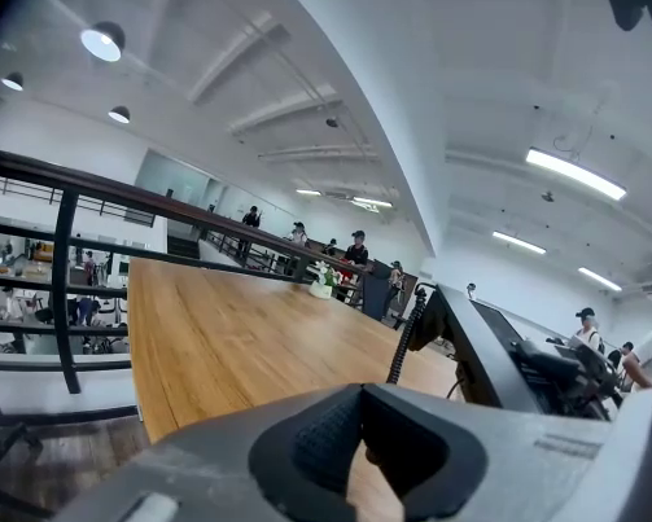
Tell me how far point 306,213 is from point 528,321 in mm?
7353

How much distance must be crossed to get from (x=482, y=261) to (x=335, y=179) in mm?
4957

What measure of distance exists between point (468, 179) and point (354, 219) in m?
3.574

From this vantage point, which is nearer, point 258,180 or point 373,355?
point 373,355

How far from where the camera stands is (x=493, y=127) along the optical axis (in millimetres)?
1948

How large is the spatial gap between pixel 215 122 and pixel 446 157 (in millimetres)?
6183

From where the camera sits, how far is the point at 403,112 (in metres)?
1.653

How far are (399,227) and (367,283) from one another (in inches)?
169.97

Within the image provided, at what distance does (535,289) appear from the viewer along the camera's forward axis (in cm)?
328.3

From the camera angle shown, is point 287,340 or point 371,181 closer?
point 287,340

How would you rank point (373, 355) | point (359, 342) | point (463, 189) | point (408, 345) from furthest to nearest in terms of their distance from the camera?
point (463, 189)
point (359, 342)
point (373, 355)
point (408, 345)

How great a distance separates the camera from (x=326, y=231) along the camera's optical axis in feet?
21.224

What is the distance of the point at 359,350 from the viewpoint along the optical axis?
0.565 meters

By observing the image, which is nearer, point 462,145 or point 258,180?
point 462,145

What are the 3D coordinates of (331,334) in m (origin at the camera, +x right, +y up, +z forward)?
(0.014, -0.244, 0.618)

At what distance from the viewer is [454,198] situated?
406.6cm

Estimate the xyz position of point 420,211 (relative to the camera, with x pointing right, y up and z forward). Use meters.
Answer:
(1.452, 0.801, 2.824)

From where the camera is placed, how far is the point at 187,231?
18.854 ft

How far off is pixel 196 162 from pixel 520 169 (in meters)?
7.602

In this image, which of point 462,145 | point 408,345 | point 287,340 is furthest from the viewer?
point 462,145

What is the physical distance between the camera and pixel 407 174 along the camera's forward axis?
209.4 centimetres

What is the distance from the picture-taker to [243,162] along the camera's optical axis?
6.154 metres

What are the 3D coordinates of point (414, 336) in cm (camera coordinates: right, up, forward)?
(11.8, -10.1, 23.5)
